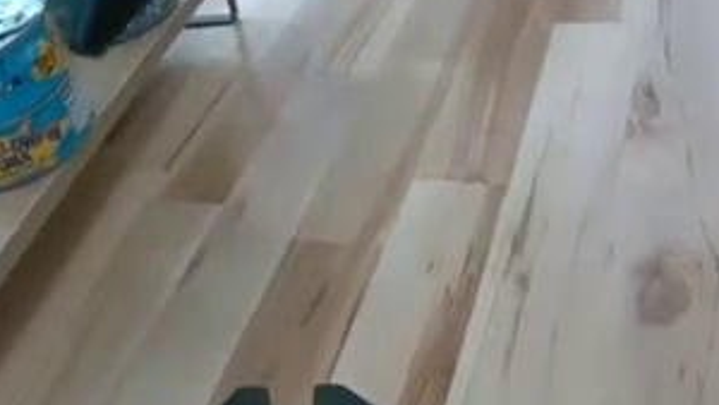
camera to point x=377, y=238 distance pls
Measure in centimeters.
approximately 35.6 cm
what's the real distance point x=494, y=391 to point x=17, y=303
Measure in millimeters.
approximately 225 mm
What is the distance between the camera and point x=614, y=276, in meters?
approximately 0.321 m
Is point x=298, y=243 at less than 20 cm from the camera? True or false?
false
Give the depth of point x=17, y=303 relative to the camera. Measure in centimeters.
approximately 35.3 cm
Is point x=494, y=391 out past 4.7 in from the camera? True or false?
true
